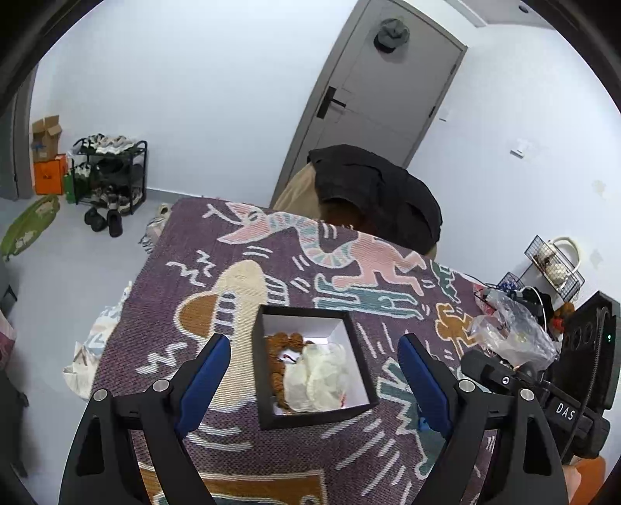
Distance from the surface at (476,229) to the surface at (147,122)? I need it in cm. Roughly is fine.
212 cm
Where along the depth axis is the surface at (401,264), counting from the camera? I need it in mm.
510 mm
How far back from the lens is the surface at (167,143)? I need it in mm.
1242 mm
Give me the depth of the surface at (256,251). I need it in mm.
382 mm
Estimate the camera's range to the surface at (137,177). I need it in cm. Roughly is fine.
124 cm
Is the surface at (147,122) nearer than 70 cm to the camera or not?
No
